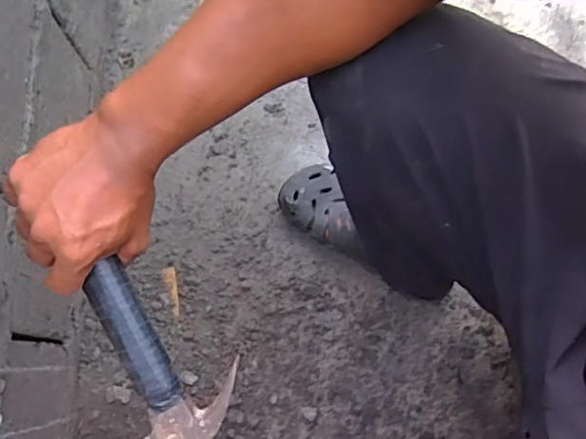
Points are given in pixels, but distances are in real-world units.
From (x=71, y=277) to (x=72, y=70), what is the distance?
46.9 cm

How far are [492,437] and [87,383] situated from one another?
0.578m

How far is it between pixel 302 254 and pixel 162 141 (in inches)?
19.34

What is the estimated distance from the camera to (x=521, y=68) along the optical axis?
399 millimetres

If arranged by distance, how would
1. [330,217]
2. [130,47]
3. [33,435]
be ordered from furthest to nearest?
[130,47] > [330,217] > [33,435]

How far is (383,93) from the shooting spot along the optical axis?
1.237ft

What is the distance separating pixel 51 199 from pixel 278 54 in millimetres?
182

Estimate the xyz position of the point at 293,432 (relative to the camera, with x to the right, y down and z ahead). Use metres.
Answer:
(0.000, 0.299, 0.776)

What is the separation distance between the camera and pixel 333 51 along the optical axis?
35.7cm

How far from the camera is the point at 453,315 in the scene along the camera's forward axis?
0.838 meters

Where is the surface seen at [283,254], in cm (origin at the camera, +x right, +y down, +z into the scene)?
(-1.5, 5.3, 84.6)

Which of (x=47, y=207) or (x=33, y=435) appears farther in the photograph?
(x=33, y=435)

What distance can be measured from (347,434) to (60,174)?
57.7 centimetres

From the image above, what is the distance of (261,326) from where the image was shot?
2.674 ft

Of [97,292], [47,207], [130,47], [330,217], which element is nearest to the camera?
[47,207]

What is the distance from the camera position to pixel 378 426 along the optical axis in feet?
2.593

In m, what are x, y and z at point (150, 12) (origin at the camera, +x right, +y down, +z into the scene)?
(-0.244, -0.356, 0.942)

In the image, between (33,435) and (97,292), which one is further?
(33,435)

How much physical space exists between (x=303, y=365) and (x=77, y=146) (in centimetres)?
52.8

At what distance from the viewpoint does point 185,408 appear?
1.388 feet

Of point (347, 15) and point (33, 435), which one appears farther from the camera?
point (33, 435)

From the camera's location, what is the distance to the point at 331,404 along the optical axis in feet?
2.605

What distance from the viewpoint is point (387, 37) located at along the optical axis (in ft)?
1.221
